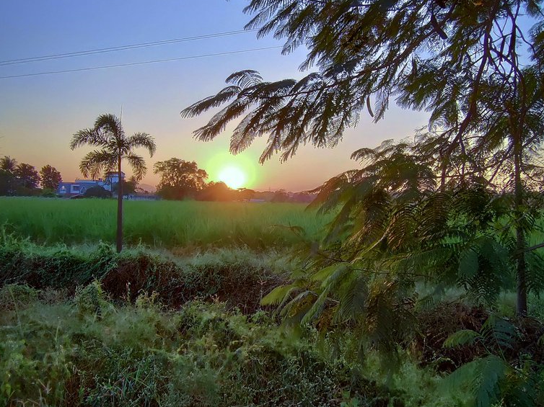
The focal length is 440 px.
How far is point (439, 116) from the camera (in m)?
6.55
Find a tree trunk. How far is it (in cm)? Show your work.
Pixel: (519, 235)
Opposite edges: (516, 139), (521, 317)
Size in pixels = sqrt((521 - 516)**2 + (317 - 139)**2) = 178 px
Real size ~ 198.9 cm
Depth = focal length * real size / size in pixels = 440 * 198.9 / 178 = 491.7 cm
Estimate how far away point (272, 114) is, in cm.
599.9
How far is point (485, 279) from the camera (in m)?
4.33
